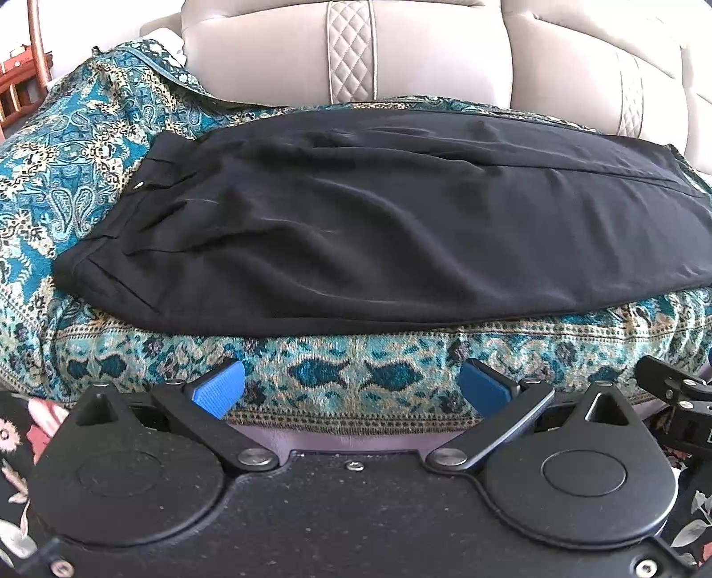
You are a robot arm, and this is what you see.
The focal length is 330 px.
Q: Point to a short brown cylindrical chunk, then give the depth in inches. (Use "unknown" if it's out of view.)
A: unknown
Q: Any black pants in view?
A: Yep.
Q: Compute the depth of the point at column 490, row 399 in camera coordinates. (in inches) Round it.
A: 4 in.
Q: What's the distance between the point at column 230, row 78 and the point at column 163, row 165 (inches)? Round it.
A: 11 in.
